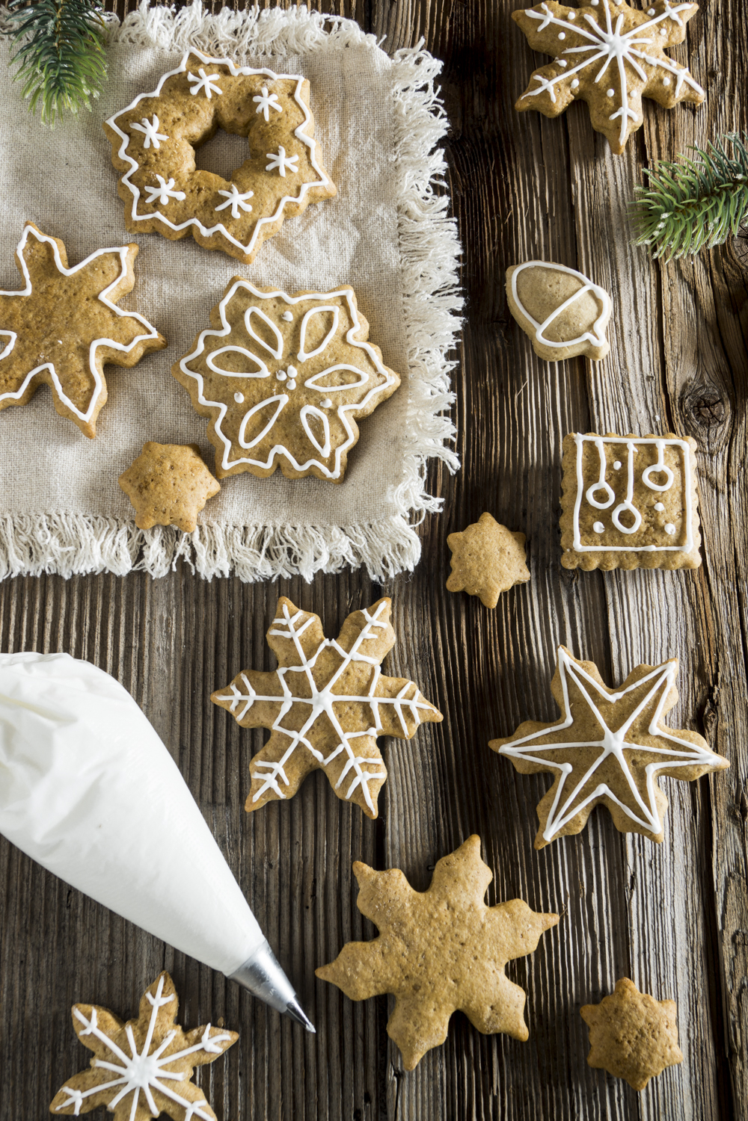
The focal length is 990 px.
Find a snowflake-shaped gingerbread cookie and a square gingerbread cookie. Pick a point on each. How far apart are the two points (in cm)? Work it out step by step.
Snowflake-shaped gingerbread cookie: pixel (203, 192), depth ≈ 33.9 cm
Square gingerbread cookie: pixel (629, 502), depth ≈ 33.0 cm
Difference in the image plane ≈ 18.0 cm
Depth difference = 33.9 - 33.0 = 0.9 cm
Distance = √(difference in the image plane² + depth difference²) = √(18.0² + 0.9²) = 18.0 cm
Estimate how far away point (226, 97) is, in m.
0.339
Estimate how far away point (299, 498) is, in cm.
34.7
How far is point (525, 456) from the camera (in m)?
0.349
